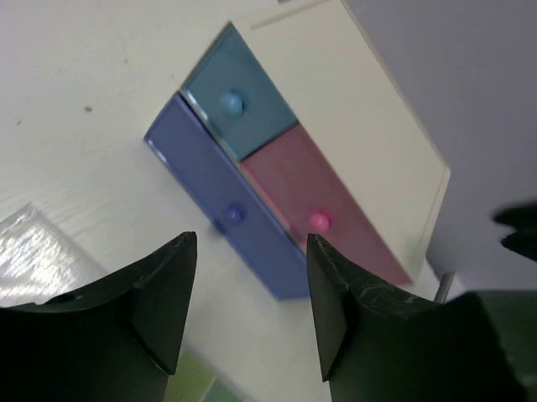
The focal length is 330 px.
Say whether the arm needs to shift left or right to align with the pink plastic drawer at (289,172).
From what I can see, right.
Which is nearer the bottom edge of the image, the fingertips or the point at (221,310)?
The point at (221,310) is nearer the bottom of the image than the fingertips.
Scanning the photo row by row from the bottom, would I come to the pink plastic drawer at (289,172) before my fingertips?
No.
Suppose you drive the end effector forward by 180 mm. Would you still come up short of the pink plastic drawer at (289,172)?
no
